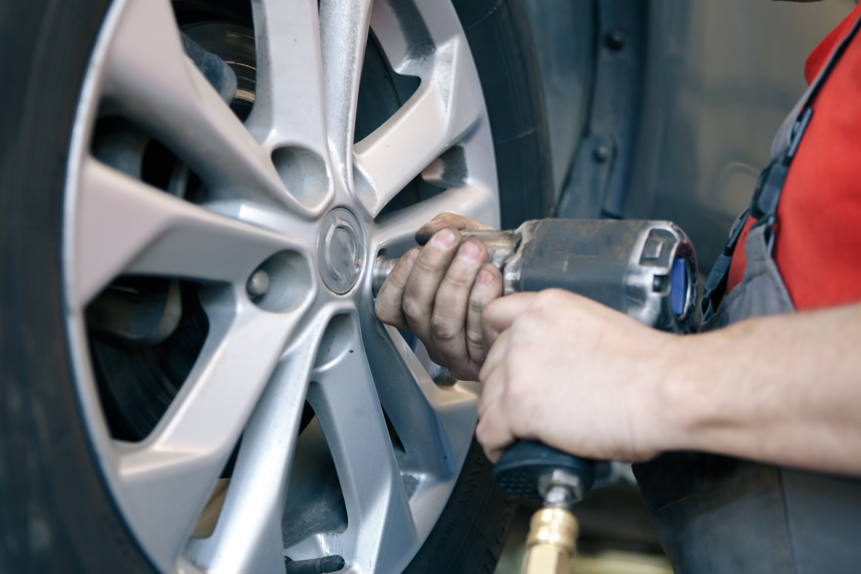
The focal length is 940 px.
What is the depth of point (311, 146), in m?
0.630
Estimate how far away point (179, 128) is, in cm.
52.3
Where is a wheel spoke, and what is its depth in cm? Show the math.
Location: (201, 423)
Opposite edges: (145, 545), (261, 312)
Size in pixels = sqrt((261 - 145)^2 + (545 - 312)^2) = 260 px
Physical size ≈ 14.9 cm
Distance = focal length * physical size / size in pixels = 940 * 14.9 / 260 = 53.9 cm
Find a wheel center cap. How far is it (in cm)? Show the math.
Location: (340, 250)
Opposite edges: (340, 294), (341, 207)
Size in pixels = sqrt((341 - 340)^2 + (294 - 207)^2) = 87 px
Physical size ≈ 6.1 cm
Distance = focal length * physical size / size in pixels = 940 * 6.1 / 87 = 65.9 cm
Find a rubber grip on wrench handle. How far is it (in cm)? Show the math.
Location: (536, 465)
Opposite edges: (493, 469), (594, 466)
Size in pixels = sqrt((594 - 493)^2 + (469 - 466)^2) = 101 px
Physical size ≈ 5.4 cm
Distance = focal length * physical size / size in pixels = 940 * 5.4 / 101 = 50.3 cm
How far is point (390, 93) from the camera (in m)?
0.804
